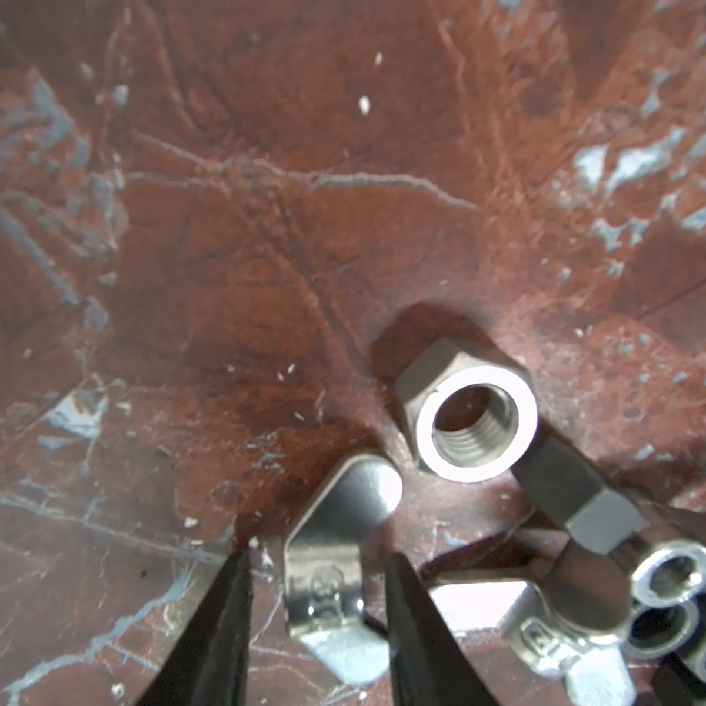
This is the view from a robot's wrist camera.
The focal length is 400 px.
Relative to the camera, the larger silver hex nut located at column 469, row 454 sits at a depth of 0.079 m.
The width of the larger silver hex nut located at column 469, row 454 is 0.024 m.
